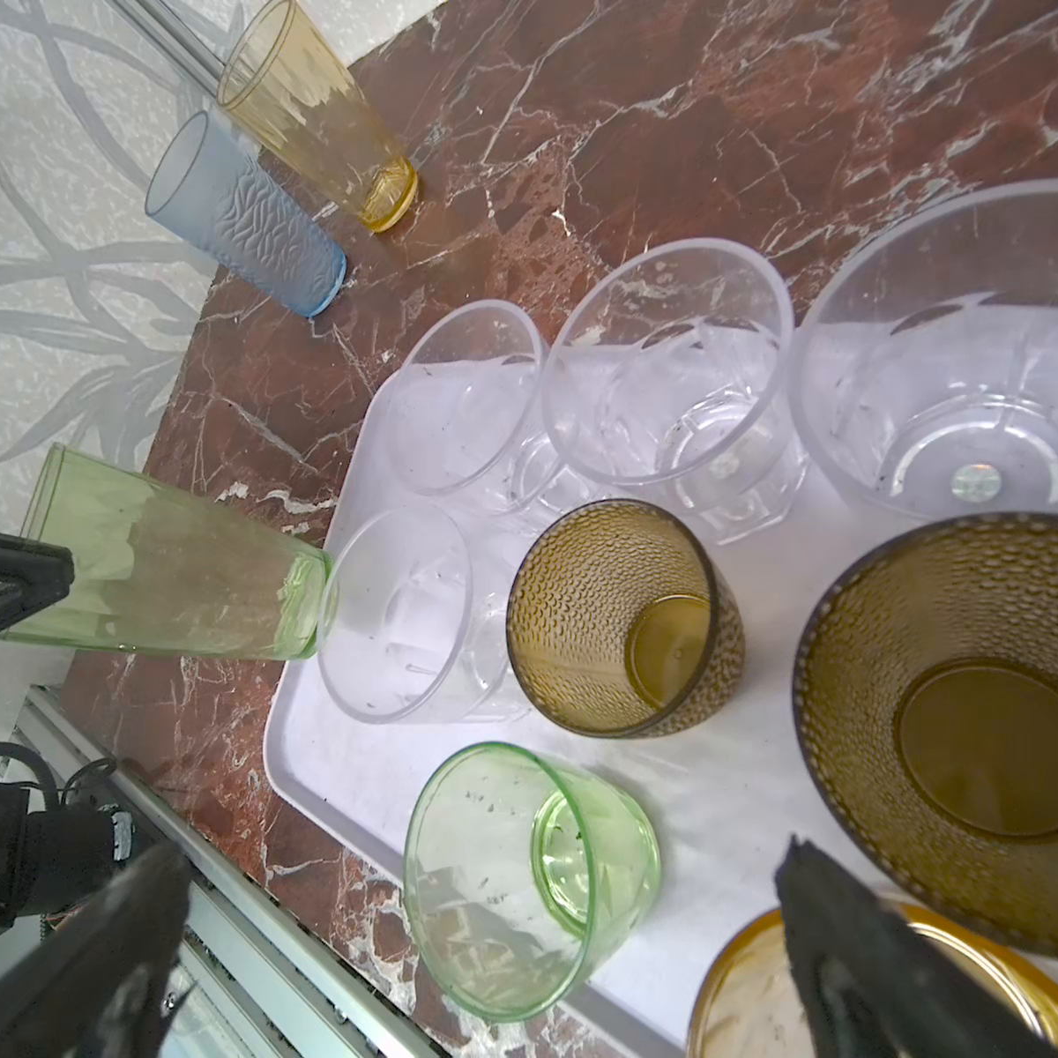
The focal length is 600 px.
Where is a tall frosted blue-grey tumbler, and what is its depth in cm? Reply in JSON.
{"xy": [212, 196], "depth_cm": 43.4}
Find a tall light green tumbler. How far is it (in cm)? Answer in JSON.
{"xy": [189, 578], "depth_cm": 27.8}
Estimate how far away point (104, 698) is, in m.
0.566
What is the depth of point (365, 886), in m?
0.319
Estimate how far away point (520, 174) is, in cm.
42.0
